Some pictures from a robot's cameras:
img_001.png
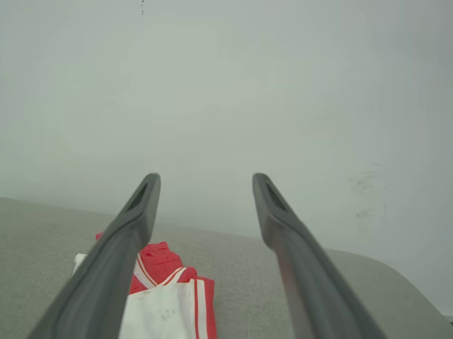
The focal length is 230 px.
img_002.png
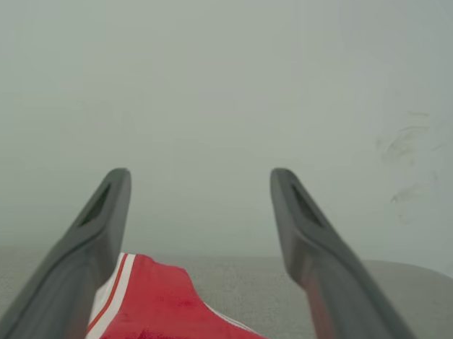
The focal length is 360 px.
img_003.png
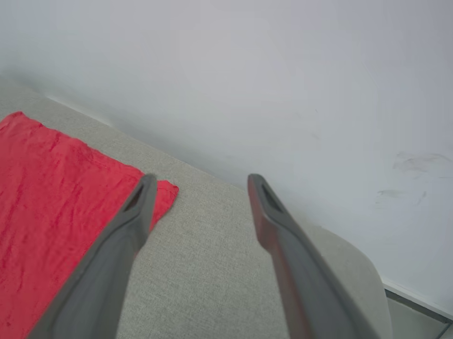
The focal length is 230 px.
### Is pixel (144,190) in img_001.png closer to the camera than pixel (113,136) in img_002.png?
yes

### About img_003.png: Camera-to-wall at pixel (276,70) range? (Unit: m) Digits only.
0.428

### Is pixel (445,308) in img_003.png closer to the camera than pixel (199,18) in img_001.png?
no

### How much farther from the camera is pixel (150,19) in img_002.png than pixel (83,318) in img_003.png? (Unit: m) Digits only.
0.491

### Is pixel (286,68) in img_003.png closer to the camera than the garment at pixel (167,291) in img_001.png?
no

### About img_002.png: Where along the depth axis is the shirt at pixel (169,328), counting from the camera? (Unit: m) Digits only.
0.262

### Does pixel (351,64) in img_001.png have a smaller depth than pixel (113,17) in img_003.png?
no

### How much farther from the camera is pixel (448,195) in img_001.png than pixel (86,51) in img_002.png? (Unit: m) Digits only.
0.095

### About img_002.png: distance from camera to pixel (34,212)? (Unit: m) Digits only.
0.644

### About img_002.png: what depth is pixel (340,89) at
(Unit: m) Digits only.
0.580

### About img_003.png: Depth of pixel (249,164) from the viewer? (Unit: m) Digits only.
0.596

